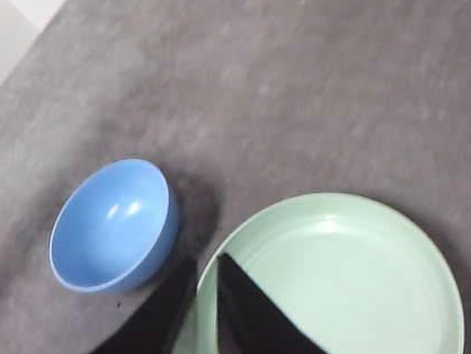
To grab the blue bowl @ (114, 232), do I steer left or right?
Measured against the claw, the blue bowl @ (114, 232) lies left.
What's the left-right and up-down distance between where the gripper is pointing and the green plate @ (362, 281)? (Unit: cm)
The lateral and vertical move bringing the gripper in line with the green plate @ (362, 281) is 11.8 cm right and 15.9 cm down.
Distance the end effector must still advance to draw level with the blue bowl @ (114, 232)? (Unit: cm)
For the fingertips to be even with the blue bowl @ (114, 232), the arm must advance 36.2 cm.
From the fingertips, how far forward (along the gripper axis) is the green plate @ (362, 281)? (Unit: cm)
The green plate @ (362, 281) lies ahead of the gripper tips, along the gripper axis, by 21.7 cm.
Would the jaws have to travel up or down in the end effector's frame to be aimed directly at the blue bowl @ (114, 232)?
In gripper coordinates, pointing straight at the blue bowl @ (114, 232) requires the gripper to move down.
